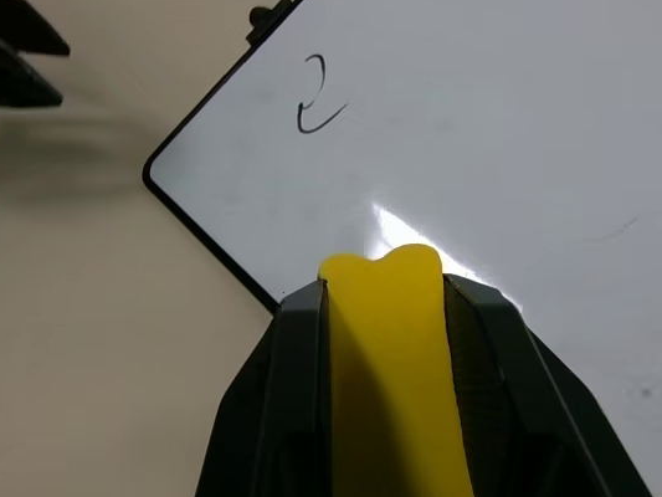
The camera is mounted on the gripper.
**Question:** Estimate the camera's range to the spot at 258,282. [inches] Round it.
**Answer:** 8 inches

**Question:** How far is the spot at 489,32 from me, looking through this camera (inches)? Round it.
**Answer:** 8 inches

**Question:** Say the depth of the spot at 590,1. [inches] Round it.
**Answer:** 8 inches

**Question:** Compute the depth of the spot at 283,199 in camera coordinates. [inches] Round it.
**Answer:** 8 inches

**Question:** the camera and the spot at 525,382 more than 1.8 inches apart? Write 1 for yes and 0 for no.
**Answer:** 1

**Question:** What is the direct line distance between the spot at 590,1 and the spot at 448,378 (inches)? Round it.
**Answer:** 7 inches

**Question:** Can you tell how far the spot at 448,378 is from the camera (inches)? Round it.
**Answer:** 4 inches

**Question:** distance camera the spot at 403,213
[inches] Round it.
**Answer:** 7 inches

